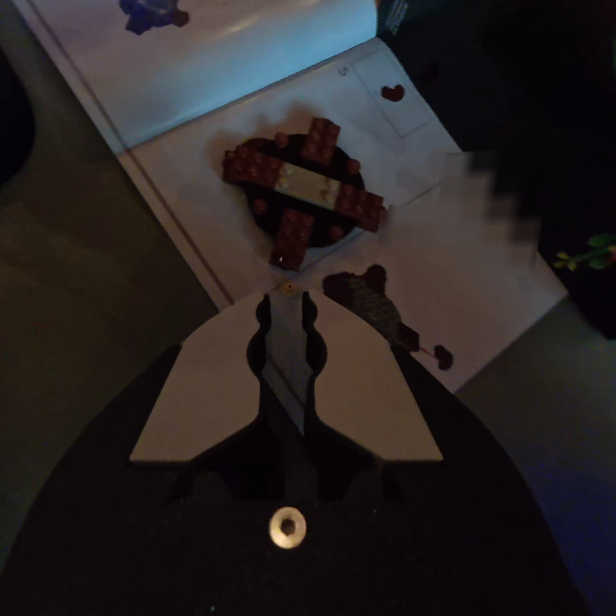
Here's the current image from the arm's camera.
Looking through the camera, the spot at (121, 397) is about seven centimetres away.
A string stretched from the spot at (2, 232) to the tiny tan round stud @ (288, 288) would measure thirteen centimetres.
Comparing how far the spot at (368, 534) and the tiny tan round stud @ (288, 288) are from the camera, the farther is the tiny tan round stud @ (288, 288).
